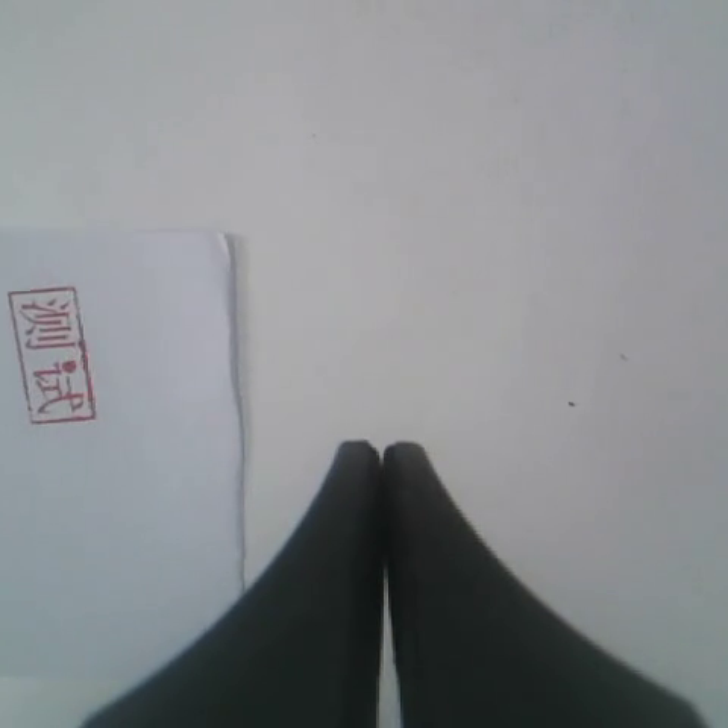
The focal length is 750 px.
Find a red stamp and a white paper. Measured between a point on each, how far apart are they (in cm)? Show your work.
Red stamp: pixel (47, 322), depth ≈ 23.0 cm
White paper: pixel (70, 546), depth ≈ 23.6 cm
Difference across the image ≈ 7.1 cm
Depth difference = 23.6 - 23.0 = 0.6 cm
Straight-line distance = √(difference across the image² + depth difference²) = √(7.1² + 0.6²) = 7.1 cm
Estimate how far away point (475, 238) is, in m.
0.22
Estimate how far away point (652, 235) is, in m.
0.22
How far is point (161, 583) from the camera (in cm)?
23.6
